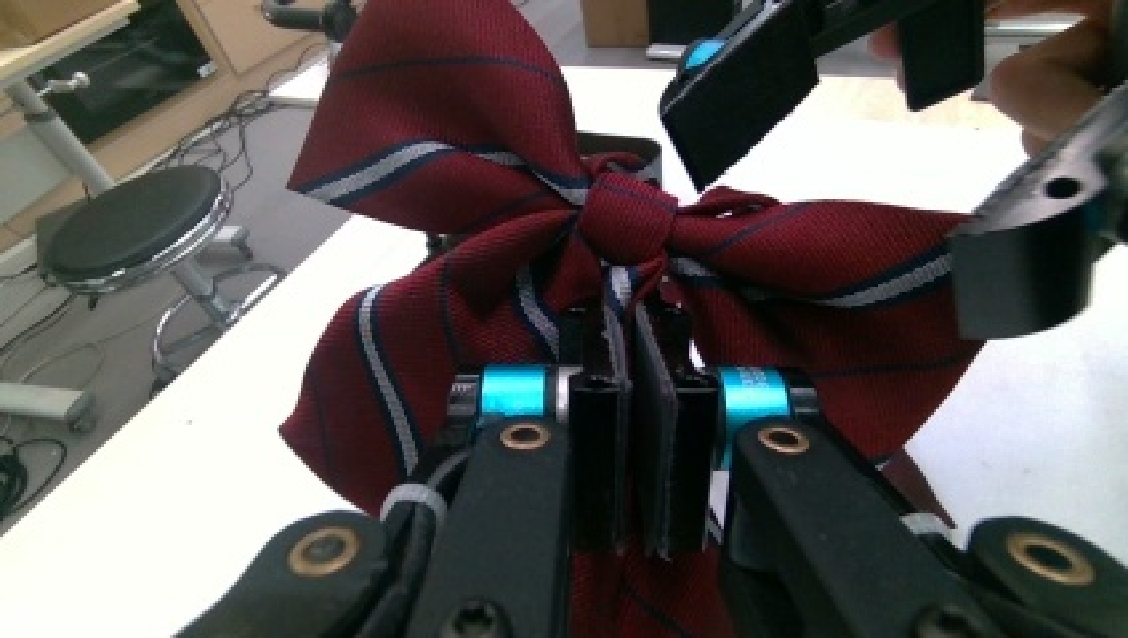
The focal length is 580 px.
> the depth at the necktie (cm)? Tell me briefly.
From where the picture was taken, the necktie is about 8 cm away.
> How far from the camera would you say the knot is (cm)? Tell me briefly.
From the lens, the knot is about 9 cm away.
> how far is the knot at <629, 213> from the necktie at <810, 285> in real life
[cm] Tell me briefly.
The straight-line distance between the necktie at <810, 285> and the knot at <629, 213> is 3 cm.
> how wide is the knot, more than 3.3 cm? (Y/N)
N
